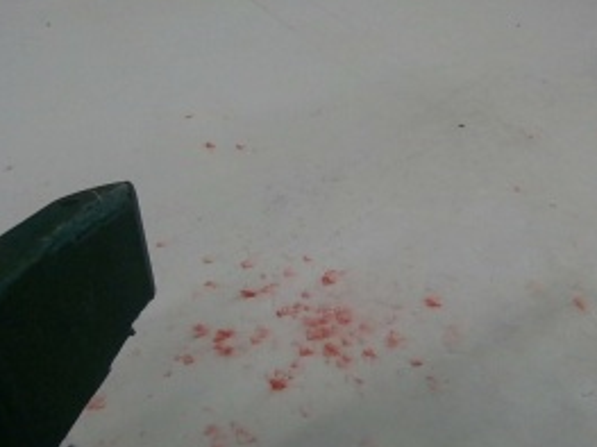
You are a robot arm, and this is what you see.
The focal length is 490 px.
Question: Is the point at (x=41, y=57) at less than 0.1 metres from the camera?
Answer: No.

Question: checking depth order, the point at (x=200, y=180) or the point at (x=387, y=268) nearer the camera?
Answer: point at (x=387, y=268)

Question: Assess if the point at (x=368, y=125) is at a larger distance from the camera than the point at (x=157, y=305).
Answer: Yes.

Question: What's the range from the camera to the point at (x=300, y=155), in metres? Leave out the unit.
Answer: 0.199

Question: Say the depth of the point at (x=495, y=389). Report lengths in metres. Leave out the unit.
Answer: 0.125

